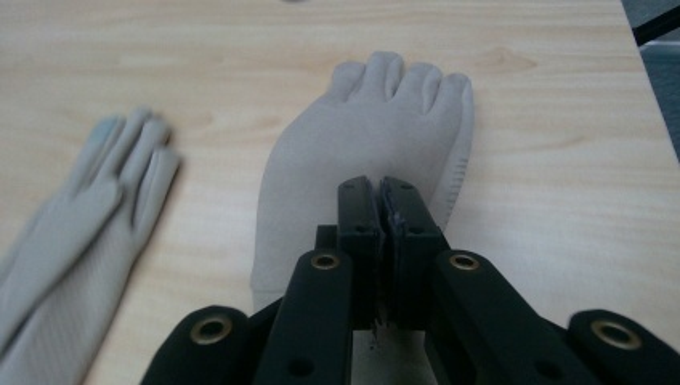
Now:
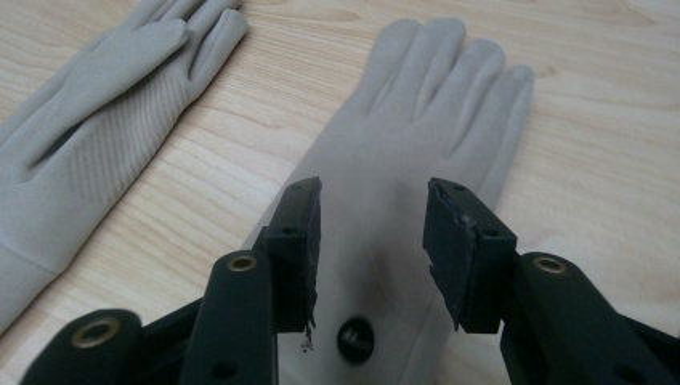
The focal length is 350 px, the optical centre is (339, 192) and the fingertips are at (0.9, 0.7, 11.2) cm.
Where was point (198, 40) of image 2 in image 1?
[133, 190]
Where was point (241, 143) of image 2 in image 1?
[194, 280]
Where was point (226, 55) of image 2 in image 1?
[165, 191]
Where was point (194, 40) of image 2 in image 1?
[131, 190]
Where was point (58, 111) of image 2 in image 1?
[9, 304]
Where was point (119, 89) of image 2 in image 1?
[64, 266]
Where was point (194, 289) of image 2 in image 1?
out of view
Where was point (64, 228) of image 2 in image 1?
out of view
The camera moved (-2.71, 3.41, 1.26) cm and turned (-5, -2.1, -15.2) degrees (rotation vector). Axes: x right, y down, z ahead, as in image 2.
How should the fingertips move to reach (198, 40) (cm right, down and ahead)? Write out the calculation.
Match in image 1: (133, 190)
Lens distortion: small
Without the rotation = (133, 190) rotated by (5, 2.1, 15.2) degrees = (159, 108)
Shift in y = 108 − 40 = 68 px
Pixels from centre = 108 − 192 = -84 px
Depth = (focal length × move down − pixels from centre × move ahead) ÷ shift = (350 × 3.41 − (-84) × 1.26) ÷ 68 = (1193.5 − (-105.84)) ÷ 68 = 1299.34 ÷ 68 = 19.1 cm
Right of the camera = (x − centre x) × depth ÷ focal length = (198 − 339) × 19.1 ÷ 350 = -7.7 cm
Down from the camera = (y − centre y) × depth ÷ focal length = (40 − 192) × 19.1 ÷ 350 = -8.3 cm
Offset = (right, down, depth) − fingertips = (-7.7, -8.3, 19.1) − (0.9, 0.7, 11.2) = (-8.6, -9.0, 7.9) cm
Between the fingers? no
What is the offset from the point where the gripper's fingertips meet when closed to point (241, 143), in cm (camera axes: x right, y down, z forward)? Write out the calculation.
Match in image 1: (194, 280)
Lens distortion: small
Without the rotation = (194, 280) rotated by (5, 2.1, 15.2) degrees = (197, 209)
Shift in y = 209 − 143 = 66 px
Pixels from centre = 209 − 192 = 17 px
Depth = (focal length × move down − pixels from centre × move ahead) ÷ shift = (350 × 3.41 − 17 × 1.26) ÷ 66 = (1193.5 − 21.42) ÷ 66 = 1172.08 ÷ 66 = 17.8 cm
Right of the camera = (x − centre x) × depth ÷ focal length = (241 − 339) × 17.8 ÷ 350 = -5.0 cm
Down from the camera = (y − centre y) × depth ÷ focal length = (143 − 192) × 17.8 ÷ 350 = -2.5 cm
Offset = (right, down, depth) − fingertips = (-5.0, -2.5, 17.8) − (0.9, 0.7, 11.2) = (-5.9, -3.2, 6.6) cm
Between the fingers? no
